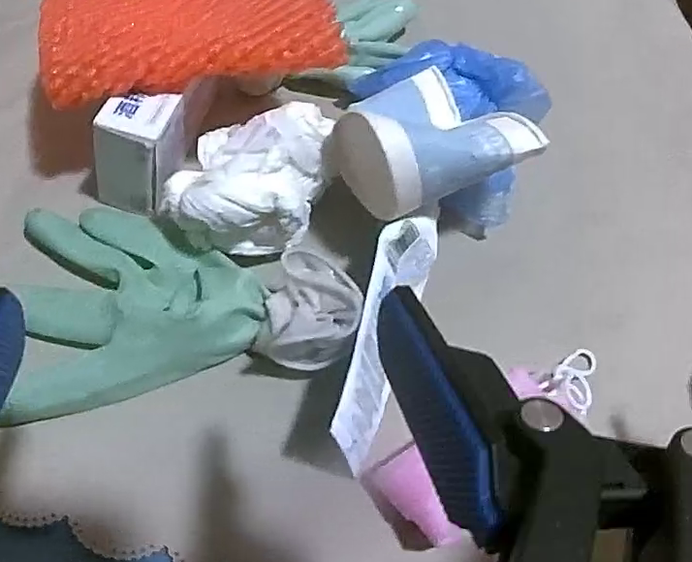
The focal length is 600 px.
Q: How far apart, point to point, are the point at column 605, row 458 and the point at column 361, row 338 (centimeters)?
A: 14 centimeters
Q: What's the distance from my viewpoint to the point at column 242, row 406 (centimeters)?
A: 24 centimeters
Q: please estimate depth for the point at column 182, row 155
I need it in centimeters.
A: 28 centimeters
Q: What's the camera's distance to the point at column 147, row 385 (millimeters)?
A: 227 millimeters
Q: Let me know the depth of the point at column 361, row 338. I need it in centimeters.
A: 22 centimeters
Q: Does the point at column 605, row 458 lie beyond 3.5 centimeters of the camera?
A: yes
